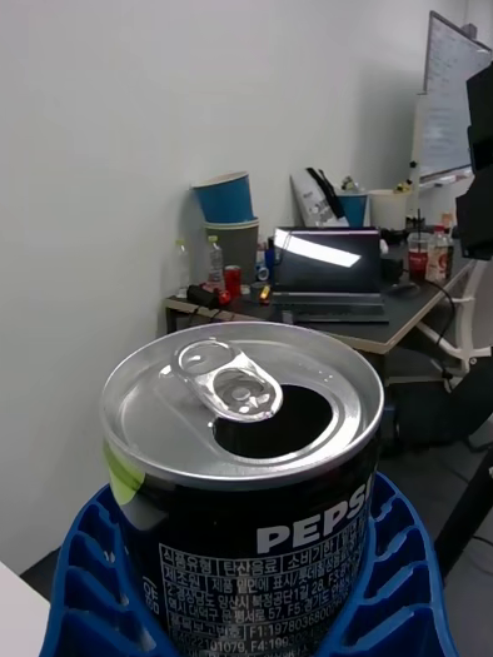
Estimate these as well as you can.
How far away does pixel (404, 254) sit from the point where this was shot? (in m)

Roughly 2.00 metres.

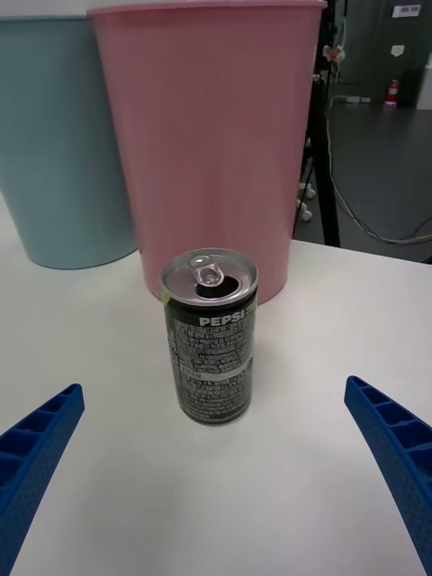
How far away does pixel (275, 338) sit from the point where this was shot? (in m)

Roughly 0.29 metres.

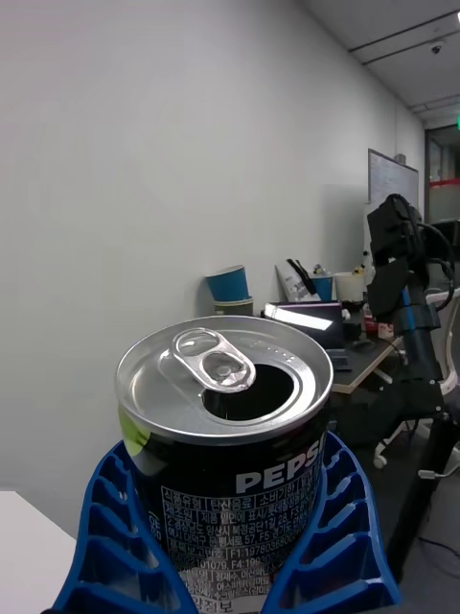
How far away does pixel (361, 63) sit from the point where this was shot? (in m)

Roughly 3.48 metres.

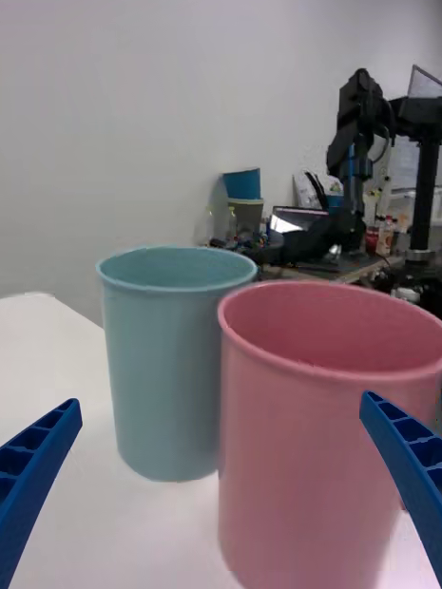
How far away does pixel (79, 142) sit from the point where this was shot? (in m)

Roughly 1.40 metres.

